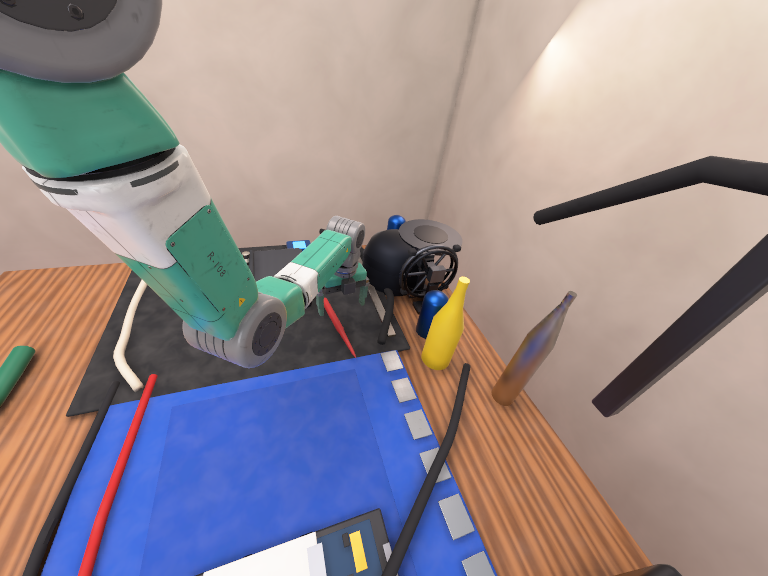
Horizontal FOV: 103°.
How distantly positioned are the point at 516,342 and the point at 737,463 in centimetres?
85.3

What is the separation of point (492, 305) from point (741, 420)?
3.428ft

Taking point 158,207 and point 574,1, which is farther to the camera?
point 574,1

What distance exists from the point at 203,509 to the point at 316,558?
0.694ft

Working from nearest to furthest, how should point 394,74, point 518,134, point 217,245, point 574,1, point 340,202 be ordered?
1. point 217,245
2. point 574,1
3. point 518,134
4. point 394,74
5. point 340,202

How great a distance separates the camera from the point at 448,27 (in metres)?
1.634

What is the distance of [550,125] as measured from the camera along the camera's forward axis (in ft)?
4.242

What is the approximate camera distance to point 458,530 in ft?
1.757

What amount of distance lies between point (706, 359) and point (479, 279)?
1.078 m

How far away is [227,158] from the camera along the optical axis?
169.7 cm

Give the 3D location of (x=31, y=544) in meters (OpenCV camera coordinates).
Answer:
(-0.547, 0.398, 0.470)

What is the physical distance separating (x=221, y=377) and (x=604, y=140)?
144.7 cm

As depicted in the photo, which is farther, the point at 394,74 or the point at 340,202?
the point at 340,202

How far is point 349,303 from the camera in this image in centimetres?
95.5

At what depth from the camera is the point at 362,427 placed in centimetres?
65.8

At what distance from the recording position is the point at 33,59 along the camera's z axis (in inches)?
5.58

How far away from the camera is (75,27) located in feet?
0.481

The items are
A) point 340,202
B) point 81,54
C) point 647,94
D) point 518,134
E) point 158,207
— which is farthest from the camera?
point 340,202

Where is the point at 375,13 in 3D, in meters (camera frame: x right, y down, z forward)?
(-0.042, -1.361, 1.500)

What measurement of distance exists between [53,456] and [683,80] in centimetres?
176.5

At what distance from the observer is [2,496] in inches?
20.03

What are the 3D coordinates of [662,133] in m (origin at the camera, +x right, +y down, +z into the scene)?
(0.860, -0.477, 0.934)

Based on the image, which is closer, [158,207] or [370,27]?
[158,207]
